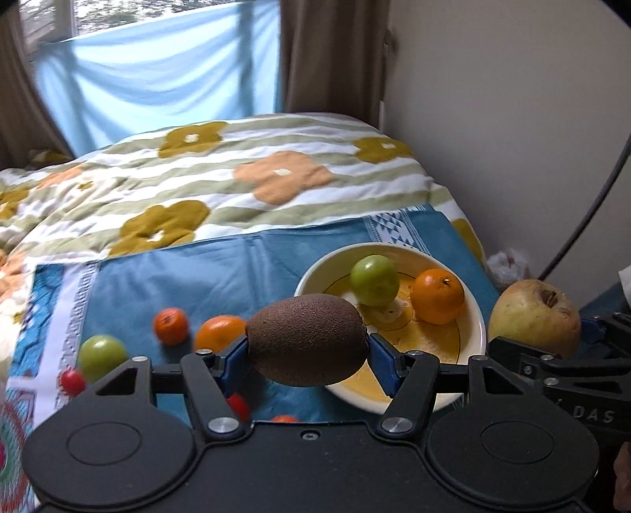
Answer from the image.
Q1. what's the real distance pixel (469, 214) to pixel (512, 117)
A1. Approximately 15.9in.

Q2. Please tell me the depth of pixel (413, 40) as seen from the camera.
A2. Close to 35.2in.

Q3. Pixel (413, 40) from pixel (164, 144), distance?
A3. Somewhere around 44.0in.

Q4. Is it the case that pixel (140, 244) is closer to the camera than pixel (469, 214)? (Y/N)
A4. Y.

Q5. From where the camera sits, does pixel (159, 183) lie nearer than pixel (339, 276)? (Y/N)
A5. N.

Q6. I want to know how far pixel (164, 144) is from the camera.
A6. 38.5in from the camera.

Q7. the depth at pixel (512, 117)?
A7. I'd say 24.8in.

